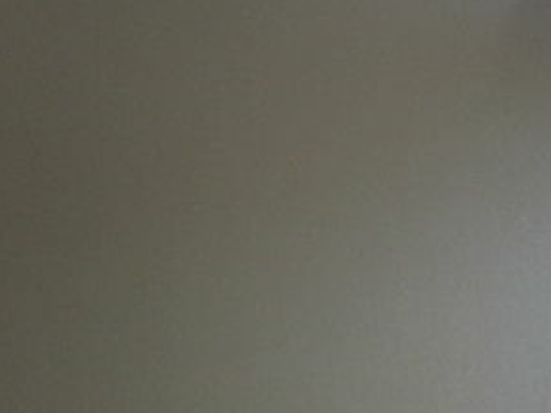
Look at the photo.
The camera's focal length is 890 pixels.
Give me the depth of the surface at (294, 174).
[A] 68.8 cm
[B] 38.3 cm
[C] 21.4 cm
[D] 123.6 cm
B
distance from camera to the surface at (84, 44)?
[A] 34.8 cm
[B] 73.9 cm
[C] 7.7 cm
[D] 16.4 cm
A
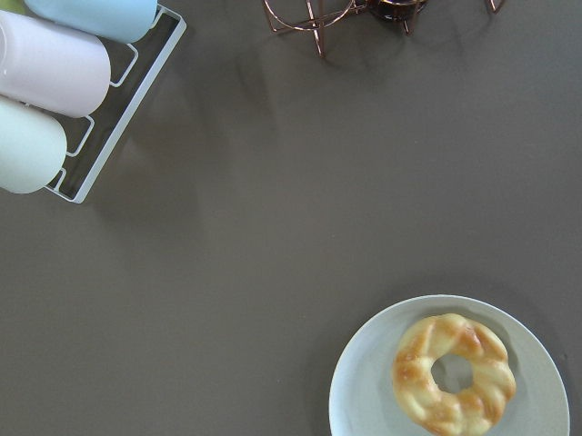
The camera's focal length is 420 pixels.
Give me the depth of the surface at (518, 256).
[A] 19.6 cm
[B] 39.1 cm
B
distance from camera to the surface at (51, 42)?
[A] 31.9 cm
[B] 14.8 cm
A
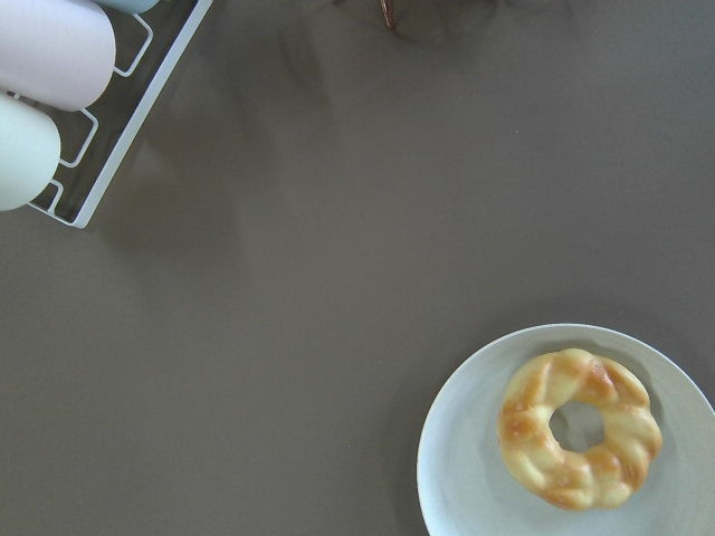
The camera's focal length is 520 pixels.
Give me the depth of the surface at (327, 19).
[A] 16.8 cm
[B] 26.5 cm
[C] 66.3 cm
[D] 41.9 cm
D
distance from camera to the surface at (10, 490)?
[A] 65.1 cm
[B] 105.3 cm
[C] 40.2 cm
C
